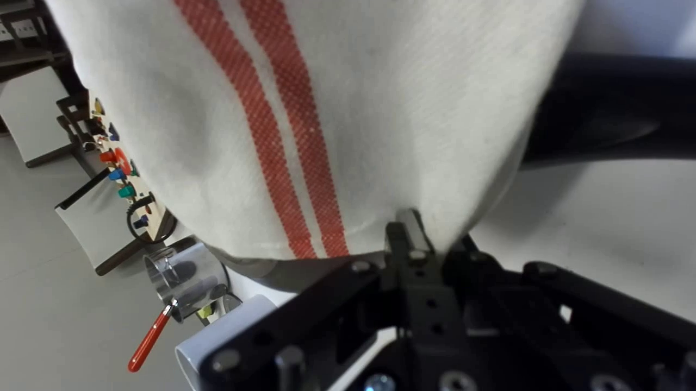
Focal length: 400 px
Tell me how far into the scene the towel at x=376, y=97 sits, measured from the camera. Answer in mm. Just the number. 128
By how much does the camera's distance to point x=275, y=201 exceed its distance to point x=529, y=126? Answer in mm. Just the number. 39
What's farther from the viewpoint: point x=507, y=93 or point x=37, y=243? point x=37, y=243
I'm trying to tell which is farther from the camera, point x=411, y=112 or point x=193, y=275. point x=193, y=275
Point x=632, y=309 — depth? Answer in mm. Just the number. 104
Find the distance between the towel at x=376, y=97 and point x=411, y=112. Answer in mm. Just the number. 12
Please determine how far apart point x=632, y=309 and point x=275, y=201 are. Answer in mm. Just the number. 118
